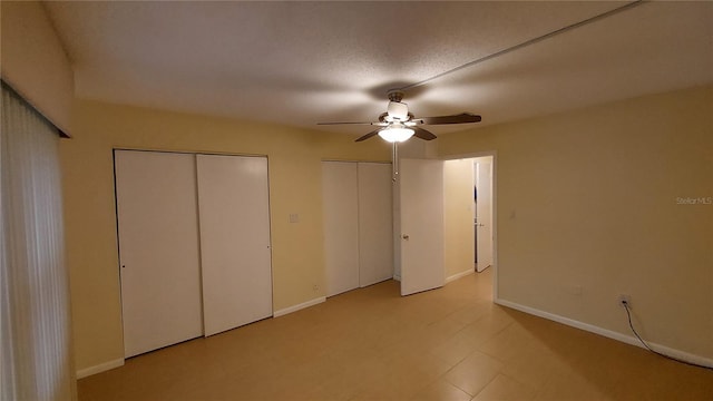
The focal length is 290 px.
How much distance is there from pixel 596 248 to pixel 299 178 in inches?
130

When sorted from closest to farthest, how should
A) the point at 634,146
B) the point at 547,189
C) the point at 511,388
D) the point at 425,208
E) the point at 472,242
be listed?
the point at 511,388 < the point at 634,146 < the point at 547,189 < the point at 425,208 < the point at 472,242

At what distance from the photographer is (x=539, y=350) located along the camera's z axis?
8.70 feet

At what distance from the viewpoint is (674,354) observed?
2498 mm

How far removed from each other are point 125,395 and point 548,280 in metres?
4.09

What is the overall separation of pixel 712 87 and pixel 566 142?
1009mm

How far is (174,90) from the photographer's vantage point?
2.22 m

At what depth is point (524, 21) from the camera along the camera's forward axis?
4.48 ft

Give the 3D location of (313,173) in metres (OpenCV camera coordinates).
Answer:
(-0.55, -0.35, 3.76)

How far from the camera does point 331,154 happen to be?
3.91 meters

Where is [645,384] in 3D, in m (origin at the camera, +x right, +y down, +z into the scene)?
(2.16, 1.38, 2.17)

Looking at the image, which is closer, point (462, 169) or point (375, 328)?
point (375, 328)

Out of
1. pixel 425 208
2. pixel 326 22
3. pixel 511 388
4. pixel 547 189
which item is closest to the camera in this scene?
pixel 326 22

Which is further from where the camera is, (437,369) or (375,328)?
(375,328)

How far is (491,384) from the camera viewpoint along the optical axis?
221cm

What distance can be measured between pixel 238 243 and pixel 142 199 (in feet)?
3.24

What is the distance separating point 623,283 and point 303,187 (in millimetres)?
3471

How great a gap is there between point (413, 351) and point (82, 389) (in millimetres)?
2686

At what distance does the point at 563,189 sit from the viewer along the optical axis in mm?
3111

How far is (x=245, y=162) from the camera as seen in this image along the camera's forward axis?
3.22 m

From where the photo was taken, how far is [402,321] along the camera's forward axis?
3.27 m

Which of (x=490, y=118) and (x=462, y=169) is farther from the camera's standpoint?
(x=462, y=169)

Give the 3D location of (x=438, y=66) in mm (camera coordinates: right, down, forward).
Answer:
(517, -848, 1837)
